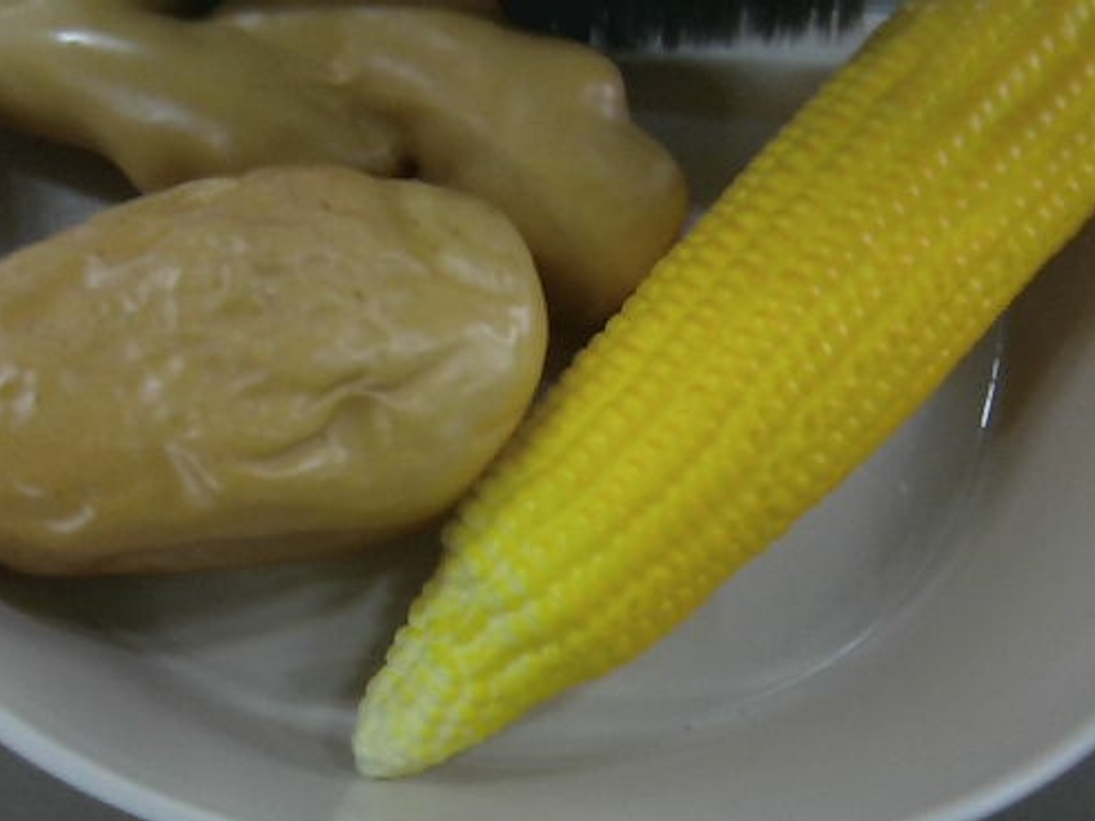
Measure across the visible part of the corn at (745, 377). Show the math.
True size ≈ 4.7 cm
Endpoints: (644, 283), (848, 472)
Size in pixels = √((848 − 644)² + (472 − 283)²) = 278 px
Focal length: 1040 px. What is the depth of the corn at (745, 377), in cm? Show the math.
Depth = focal length × true size ÷ size in pixels = 1040 × 4.7 ÷ 278 = 17.6 cm
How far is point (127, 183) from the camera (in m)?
0.20
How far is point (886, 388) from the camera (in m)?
0.17
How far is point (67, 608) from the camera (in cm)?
18.3
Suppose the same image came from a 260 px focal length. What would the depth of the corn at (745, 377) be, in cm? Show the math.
Depth = focal length × true size ÷ size in pixels = 260 × 4.7 ÷ 278 = 4.4 cm
